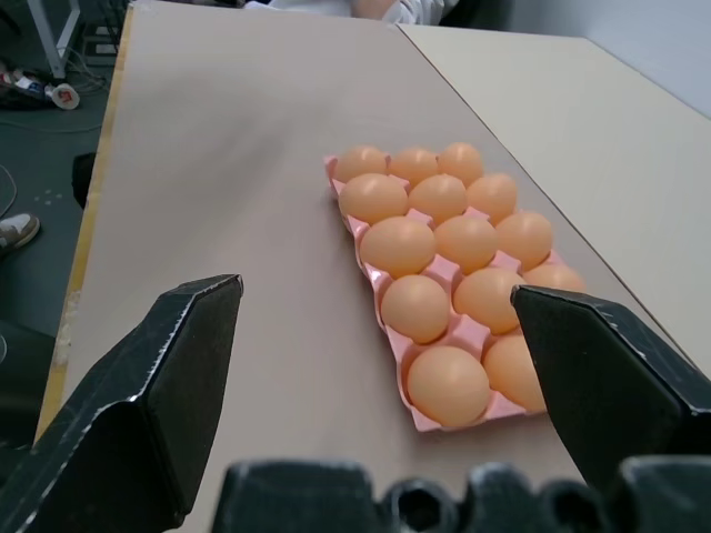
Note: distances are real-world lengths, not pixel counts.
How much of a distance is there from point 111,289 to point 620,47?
805mm

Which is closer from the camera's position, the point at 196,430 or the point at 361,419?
the point at 196,430

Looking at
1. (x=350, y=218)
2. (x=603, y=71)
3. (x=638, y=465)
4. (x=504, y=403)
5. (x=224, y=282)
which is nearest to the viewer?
(x=638, y=465)

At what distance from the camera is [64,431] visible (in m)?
0.053

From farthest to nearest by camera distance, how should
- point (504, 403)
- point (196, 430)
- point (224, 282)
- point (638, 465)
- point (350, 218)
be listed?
1. point (350, 218)
2. point (504, 403)
3. point (224, 282)
4. point (196, 430)
5. point (638, 465)

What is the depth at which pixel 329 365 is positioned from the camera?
9.91 inches

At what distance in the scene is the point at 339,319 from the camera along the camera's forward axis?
27.8cm

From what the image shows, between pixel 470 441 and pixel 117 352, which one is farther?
pixel 470 441

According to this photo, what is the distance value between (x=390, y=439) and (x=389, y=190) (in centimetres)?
16.4

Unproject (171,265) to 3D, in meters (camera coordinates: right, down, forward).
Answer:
(-0.117, 0.001, 0.288)

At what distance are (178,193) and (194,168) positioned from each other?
1.45 inches

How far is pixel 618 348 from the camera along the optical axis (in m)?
0.067

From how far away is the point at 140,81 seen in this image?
46.4cm

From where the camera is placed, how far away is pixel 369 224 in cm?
29.8

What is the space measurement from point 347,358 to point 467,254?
0.099 meters

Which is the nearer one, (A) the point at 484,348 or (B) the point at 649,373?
(B) the point at 649,373

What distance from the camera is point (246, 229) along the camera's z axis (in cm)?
32.2

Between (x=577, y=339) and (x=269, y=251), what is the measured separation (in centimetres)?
25.3

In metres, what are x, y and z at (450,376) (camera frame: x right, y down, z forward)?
(0.048, 0.054, 0.210)

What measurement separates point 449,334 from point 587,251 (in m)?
0.185

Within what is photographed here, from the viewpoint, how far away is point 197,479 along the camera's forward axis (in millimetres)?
71

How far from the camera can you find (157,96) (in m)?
0.444

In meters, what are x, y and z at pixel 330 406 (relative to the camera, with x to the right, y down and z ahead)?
(-0.010, 0.076, 0.233)
